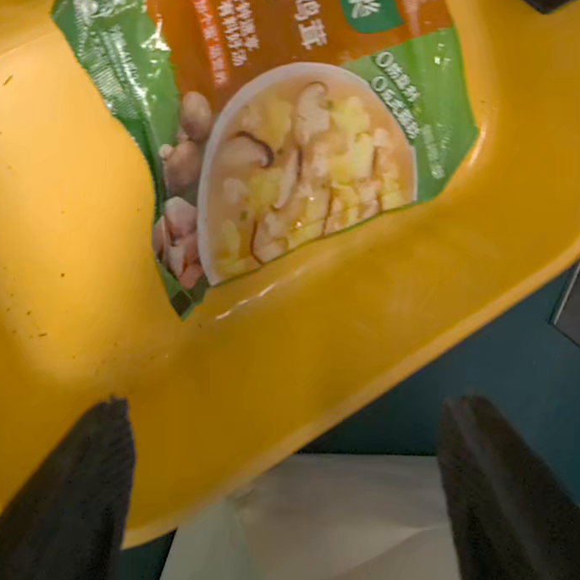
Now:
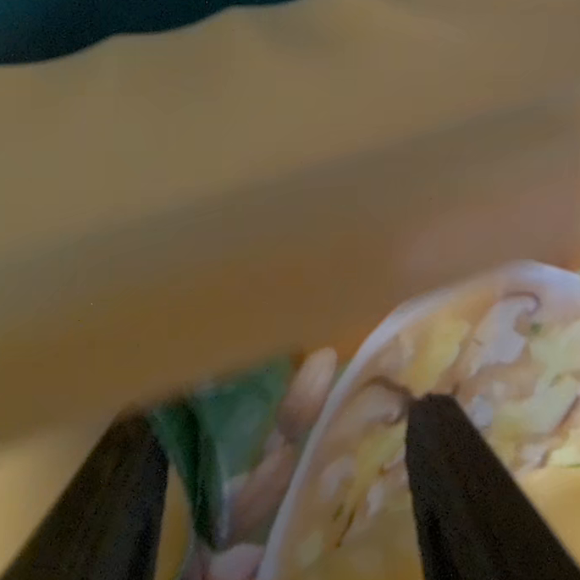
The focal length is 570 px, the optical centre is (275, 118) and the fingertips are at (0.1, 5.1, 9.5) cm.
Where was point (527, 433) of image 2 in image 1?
[355, 177]
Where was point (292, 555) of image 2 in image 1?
[218, 230]
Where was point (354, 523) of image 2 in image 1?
[259, 231]
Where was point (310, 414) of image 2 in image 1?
[201, 131]
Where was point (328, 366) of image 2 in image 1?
[204, 107]
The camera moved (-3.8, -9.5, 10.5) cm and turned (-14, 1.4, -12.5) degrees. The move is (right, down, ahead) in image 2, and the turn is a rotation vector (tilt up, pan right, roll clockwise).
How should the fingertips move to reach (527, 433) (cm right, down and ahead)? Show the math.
Match in image 1: (355, 177)
Lens distortion: small
Without the rotation = (355, 177) rotated by (14, -1.4, 12.5) degrees = (342, 53)
Disparity in y = 53 − 433 = -380 px
Pixels from centre = 53 − 118 = -65 px
Depth = (focal length × move down − pixels from centre × move ahead) / disparity = (570 × (-9.5) − (-65) × 10.5) / (-380) = (-5415 − (-682.5)) / (-380) = -4732.5 / (-380) = 12.5 cm
Right of the camera ≈ 5.5 cm
Down from the camera ≈ 6.5 cm
From the fingertips = (right, down, depth) − fingertips = (5.5, 6.5, 12.5) − (0.1, 5.1, 9.5) = (5.4, 1.4, 3.0) cm
Between the fingers? no
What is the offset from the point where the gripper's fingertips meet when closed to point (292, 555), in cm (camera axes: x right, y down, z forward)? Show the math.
Match in image 1: (218, 230)
Lens distortion: small
Without the rotation = (218, 230) rotated by (14, -1.4, 12.5) degrees = (197, 74)
Disparity in y = 74 − 555 = -481 px
Pixels from centre = 74 − 118 = -44 px
Depth = (focal length × move down − pixels from centre × move ahead) / disparity = (570 × (-9.5) − (-44) × 10.5) / (-481) = (-5415 − (-462)) / (-481) = -4953 / (-481) = 10.3 cm
Right of the camera ≈ 0.3 cm
Down from the camera ≈ 7.4 cm
From the fingertips = (right, down, depth) − fingertips = (0.3, 7.4, 10.3) − (0.1, 5.1, 9.5) = (0.2, 2.3, 0.8) cm
Between the fingers? no
